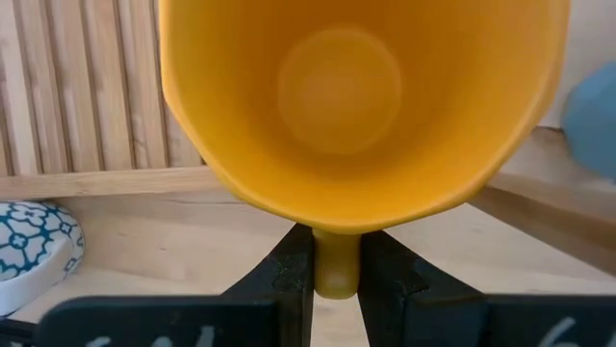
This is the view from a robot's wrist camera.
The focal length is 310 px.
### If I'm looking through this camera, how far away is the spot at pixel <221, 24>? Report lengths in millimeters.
about 98 mm

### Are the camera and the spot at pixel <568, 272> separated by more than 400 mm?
no

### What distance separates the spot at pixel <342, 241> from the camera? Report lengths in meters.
about 0.091 m

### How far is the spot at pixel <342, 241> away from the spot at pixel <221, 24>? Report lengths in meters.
about 0.077 m

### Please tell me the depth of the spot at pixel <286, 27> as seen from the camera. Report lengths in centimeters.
about 12.4 cm

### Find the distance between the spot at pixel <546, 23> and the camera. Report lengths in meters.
about 0.070 m

